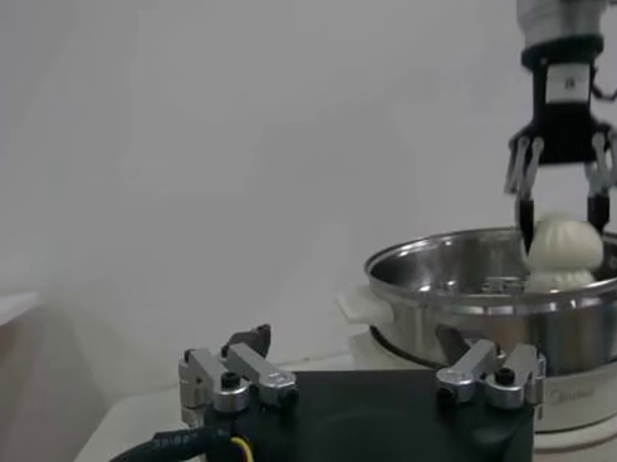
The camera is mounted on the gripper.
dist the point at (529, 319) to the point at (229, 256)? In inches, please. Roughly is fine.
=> It comes to 20 in.
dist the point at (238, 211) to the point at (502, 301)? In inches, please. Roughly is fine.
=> It comes to 19 in.
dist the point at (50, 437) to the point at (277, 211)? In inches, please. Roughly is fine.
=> It comes to 22 in.
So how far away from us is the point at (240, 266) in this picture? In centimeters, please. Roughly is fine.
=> Close to 72 cm.
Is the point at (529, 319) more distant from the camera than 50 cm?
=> No
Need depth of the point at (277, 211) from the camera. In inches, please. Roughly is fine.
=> It's roughly 28 in from the lens.
